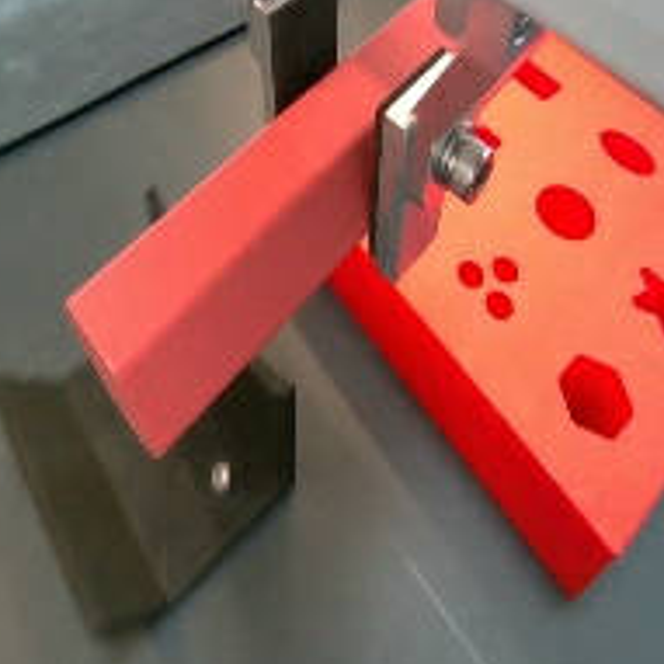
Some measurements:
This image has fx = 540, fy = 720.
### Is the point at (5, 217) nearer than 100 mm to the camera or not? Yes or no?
No

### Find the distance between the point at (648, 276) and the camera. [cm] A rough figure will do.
30 cm

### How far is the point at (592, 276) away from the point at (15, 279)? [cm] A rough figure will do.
35 cm

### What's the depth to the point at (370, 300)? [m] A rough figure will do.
0.32 m

